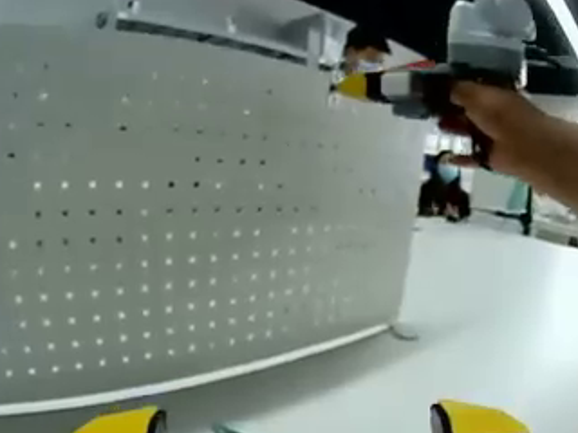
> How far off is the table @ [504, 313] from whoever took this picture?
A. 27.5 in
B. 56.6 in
A.
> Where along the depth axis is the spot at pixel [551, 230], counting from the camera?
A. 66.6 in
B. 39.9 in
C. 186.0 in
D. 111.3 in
D.
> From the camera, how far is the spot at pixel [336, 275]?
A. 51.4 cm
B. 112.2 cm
A.
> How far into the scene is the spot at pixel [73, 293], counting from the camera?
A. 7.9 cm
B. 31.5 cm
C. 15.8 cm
B.
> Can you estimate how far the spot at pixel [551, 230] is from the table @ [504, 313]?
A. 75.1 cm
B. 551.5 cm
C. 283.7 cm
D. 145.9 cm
C.
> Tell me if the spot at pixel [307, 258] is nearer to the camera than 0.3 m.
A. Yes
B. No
B.
